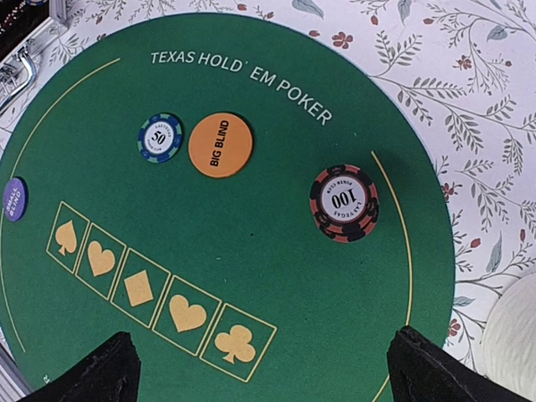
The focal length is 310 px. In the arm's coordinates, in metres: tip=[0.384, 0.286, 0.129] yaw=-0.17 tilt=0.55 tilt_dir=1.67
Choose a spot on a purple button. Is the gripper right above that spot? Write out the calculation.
Purple button: pixel (14, 198)
Spot straight below the gripper: (289, 283)
Gap right in the picture ~ -0.286 m
Gap up in the picture ~ 0.070 m
Picture right, in the arm's axes = (cos(yaw), sin(yaw)) = (cos(-0.17), sin(-0.17)) = (0.986, -0.169)
Picture up, in the arm's axes = (-sin(yaw), cos(yaw)) = (0.169, 0.986)
Move = gap right * picture right + gap up * picture up = -0.286 * (0.986, -0.169) + 0.070 * (0.169, 0.986) = (-0.270, 0.117) m
New position = tip + move = (0.384, 0.286) + (-0.270, 0.117) = (0.114, 0.403) m
Length of the move = sqrt((-0.270)**2 + 0.117**2) = 0.294 m
Lined up (within 0.02 m)? 0.294 >= 0.02, so no
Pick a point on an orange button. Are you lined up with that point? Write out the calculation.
Orange button: pixel (221, 138)
Spot straight below the gripper: (289, 283)
Gap right in the picture ~ -0.046 m
Gap up in the picture ~ 0.105 m
Picture right, in the arm's axes = (cos(yaw), sin(yaw)) = (cos(-0.17), sin(-0.17)) = (0.986, -0.169)
Picture up, in the arm's axes = (-sin(yaw), cos(yaw)) = (0.169, 0.986)
Move = gap right * picture right + gap up * picture up = -0.046 * (0.986, -0.169) + 0.105 * (0.169, 0.986) = (-0.028, 0.111) m
New position = tip + move = (0.384, 0.286) + (-0.028, 0.111) = (0.356, 0.397) m
Length of the move = sqrt((-0.028)**2 + 0.111**2) = 0.114 m
Lined up (within 0.02 m)? 0.114 >= 0.02, so no
